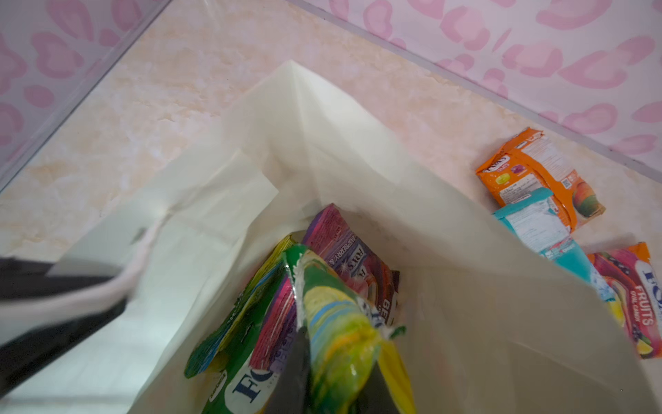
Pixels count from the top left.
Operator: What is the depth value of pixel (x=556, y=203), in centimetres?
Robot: approx. 31.0 centimetres
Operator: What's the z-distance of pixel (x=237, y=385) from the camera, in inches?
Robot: approx. 7.2 inches
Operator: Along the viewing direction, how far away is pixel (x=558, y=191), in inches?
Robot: approx. 12.3 inches
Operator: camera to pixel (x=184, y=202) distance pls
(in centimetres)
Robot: approx. 9.7 centimetres
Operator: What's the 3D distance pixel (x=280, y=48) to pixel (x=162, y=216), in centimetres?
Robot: approx. 40.3 centimetres
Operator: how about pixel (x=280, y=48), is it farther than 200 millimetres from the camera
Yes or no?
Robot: yes
